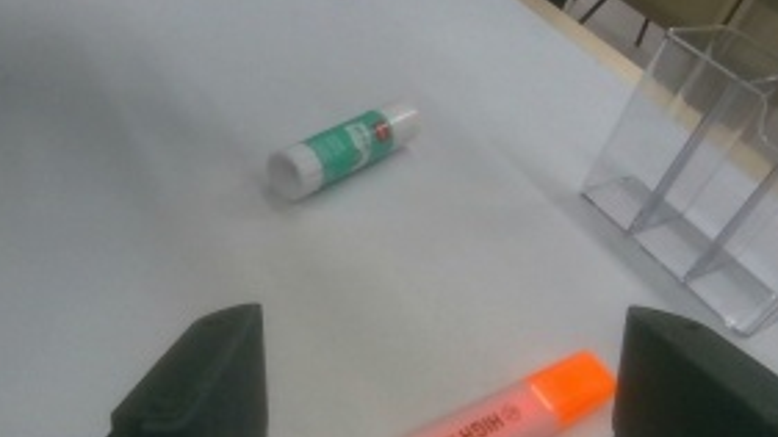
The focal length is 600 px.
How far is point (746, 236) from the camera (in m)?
0.291
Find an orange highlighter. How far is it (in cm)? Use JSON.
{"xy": [483, 435], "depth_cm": 21.5}
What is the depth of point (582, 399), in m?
0.240
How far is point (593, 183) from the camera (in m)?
0.356
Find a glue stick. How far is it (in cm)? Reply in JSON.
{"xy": [341, 150], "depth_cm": 30.3}
